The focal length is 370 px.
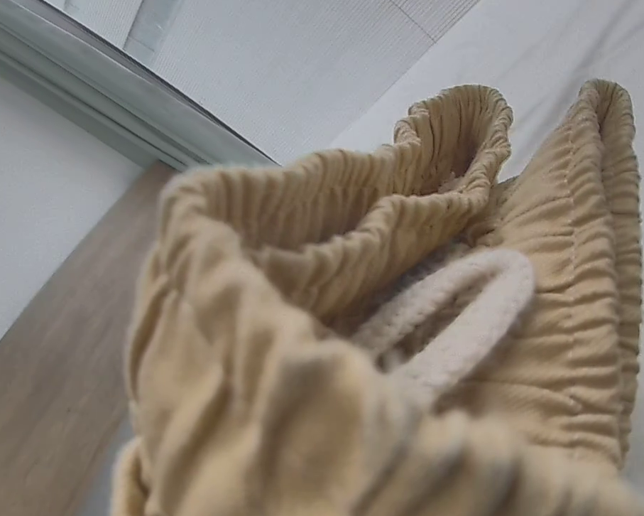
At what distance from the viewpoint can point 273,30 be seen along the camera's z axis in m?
1.119

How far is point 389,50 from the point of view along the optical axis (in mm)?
1090

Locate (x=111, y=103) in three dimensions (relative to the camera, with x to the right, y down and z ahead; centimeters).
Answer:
(-77.9, -59.7, 118.2)

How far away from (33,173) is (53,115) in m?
0.352

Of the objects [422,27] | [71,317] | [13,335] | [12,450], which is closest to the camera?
[12,450]

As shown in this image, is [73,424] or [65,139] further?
[65,139]

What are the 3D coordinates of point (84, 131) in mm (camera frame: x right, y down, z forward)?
(-983, -546, 1292)

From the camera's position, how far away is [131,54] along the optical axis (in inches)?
48.59

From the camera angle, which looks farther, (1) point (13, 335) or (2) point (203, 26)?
(2) point (203, 26)

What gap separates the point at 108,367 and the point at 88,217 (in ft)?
1.867

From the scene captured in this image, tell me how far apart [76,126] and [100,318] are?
915mm

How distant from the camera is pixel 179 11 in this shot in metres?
1.104

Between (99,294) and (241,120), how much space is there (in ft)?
2.750

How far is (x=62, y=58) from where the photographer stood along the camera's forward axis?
1048 millimetres

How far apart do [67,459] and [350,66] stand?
1410 millimetres

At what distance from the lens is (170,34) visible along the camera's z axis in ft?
3.823

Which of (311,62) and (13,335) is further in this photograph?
(311,62)

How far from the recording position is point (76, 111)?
48.46 inches

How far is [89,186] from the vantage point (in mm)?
1182

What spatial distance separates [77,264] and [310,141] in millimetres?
924

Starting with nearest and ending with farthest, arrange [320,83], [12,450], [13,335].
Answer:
[12,450]
[13,335]
[320,83]

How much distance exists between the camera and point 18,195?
97.3 cm

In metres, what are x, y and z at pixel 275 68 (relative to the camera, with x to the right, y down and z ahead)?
(-0.146, -0.668, 1.205)
